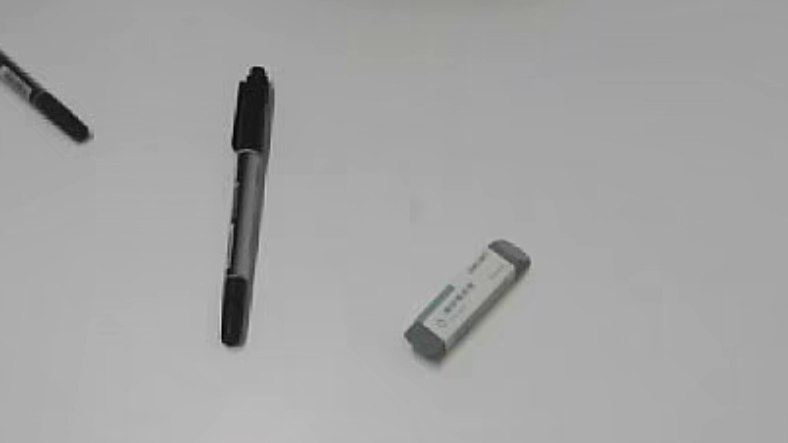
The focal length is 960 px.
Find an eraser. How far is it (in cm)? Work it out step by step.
Pixel: (487, 279)
Edges: (449, 282), (483, 315)
Size in the image = sqrt((483 - 449)^2 + (315 - 282)^2) = 47 px
Real size ≈ 1.9 cm
Distance = focal length * real size / size in the image = 960 * 1.9 / 47 = 38.8 cm
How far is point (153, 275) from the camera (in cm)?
39.2
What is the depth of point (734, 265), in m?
0.396
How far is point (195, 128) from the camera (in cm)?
42.9
